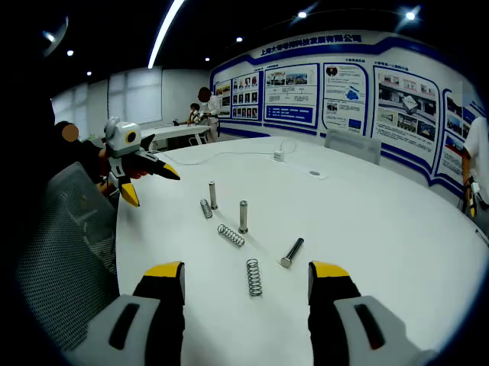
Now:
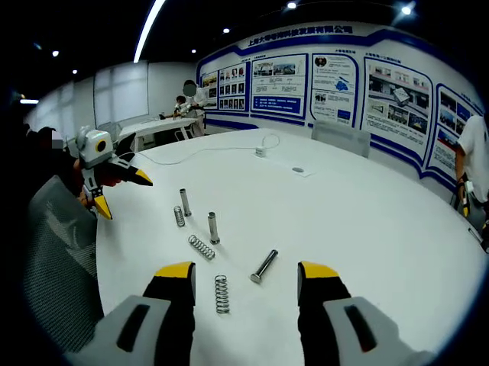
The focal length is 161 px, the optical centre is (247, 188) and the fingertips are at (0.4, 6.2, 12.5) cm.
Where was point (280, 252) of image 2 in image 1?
[304, 240]
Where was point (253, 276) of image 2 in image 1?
[283, 260]
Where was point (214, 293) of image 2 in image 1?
[246, 277]
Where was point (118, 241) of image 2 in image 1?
[140, 229]
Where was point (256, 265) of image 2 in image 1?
[285, 251]
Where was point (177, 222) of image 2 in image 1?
[204, 214]
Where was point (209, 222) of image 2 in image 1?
[241, 210]
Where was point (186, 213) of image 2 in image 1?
[212, 206]
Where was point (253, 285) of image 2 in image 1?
[283, 269]
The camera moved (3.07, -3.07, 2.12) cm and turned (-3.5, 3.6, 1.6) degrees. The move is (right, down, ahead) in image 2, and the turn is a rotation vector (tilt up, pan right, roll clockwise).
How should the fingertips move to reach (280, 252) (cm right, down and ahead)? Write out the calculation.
Same point in image 1: (304, 240)
Lens distortion: small
Without the rotation = (304, 240) rotated by (3.5, -3.6, -1.6) degrees = (293, 227)
Parallax in y = 227 - 252 = -25 px
Pixels from centre = 227 - 188 = 39 px
Depth = (focal length * move down - pixels from centre * move ahead) / parallax = (161 * (-3.07) - 39 * 2.12) / (-25) = (-494.27 - 82.68) / (-25) = -576.95 / (-25) = 23.1 cm
Right of the camera ~ 5.0 cm
Down from the camera ~ 9.8 cm
From the fingertips = (right, down, depth) - fingertips = (5.0, 9.8, 23.1) - (0.4, 6.2, 12.5) = (4.6, 3.6, 10.6) cm
Is that point where the fingertips would close? no
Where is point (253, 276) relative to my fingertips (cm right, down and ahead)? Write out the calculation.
Same point in image 1: (283, 260)
Lens distortion: too large to triangulate
Depth by eye ~ 18.7 cm
Right of the camera ~ 0.8 cm
Down from the camera ~ 11.4 cm
From the fingertips = (right, down, depth) - fingertips = (0.8, 11.4, 18.7) - (0.4, 6.2, 12.5) = (0.4, 5.2, 6.2) cm
Is that point where the fingertips would close? no
